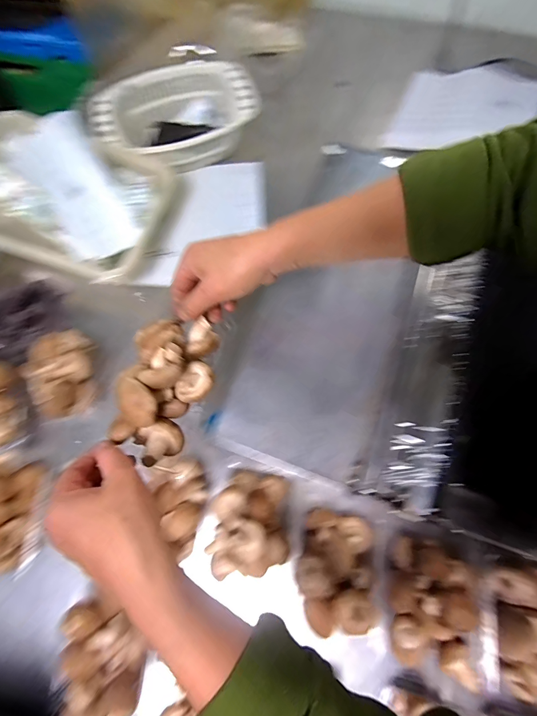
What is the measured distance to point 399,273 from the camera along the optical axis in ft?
1.437

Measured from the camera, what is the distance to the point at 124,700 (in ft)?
1.380

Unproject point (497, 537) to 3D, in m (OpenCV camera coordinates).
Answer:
(0.275, 0.216, 0.390)

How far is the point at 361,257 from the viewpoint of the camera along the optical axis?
31.6 centimetres

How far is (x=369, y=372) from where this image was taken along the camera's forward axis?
401 millimetres

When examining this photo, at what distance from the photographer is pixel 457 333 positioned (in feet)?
1.327

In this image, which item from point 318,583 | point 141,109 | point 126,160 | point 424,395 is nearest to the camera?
point 424,395

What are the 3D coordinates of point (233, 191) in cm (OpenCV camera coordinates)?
(-7.6, -36.0, 70.0)

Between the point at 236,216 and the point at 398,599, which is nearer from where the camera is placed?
the point at 398,599

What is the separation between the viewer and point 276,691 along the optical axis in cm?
21.8

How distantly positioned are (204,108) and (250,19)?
256mm

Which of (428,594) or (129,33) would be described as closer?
(428,594)

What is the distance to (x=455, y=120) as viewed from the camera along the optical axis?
69.4cm

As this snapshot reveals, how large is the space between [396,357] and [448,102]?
0.676 m

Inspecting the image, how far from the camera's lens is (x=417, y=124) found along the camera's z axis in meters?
0.698

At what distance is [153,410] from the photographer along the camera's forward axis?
0.291 m

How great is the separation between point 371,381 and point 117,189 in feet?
1.824

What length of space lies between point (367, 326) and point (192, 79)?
685 millimetres

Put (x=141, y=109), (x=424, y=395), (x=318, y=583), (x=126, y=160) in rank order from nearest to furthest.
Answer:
1. (x=424, y=395)
2. (x=318, y=583)
3. (x=126, y=160)
4. (x=141, y=109)

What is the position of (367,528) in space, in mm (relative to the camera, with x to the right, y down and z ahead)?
(144, 249, 474)

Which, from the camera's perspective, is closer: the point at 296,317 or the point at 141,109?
the point at 296,317

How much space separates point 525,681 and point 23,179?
3.468 feet

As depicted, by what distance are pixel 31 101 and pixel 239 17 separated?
2.107 ft
